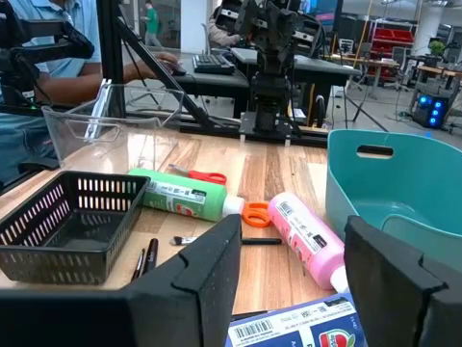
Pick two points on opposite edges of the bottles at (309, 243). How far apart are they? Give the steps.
Real span ~ 4.5 cm
Edges: (297, 253), (329, 228)
Span in the image = sqrt((329 - 297)**2 + (253 - 228)**2) = 41 px
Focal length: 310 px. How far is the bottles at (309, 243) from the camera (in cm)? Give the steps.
Distance = focal length * real span / span in the image = 310 * 4.5 / 41 = 34.0 cm
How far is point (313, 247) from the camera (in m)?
0.329
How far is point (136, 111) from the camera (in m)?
0.773
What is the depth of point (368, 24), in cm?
470.6
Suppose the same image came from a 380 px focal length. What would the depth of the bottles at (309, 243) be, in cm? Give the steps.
Distance = focal length * real span / span in the image = 380 * 4.5 / 41 = 41.7 cm
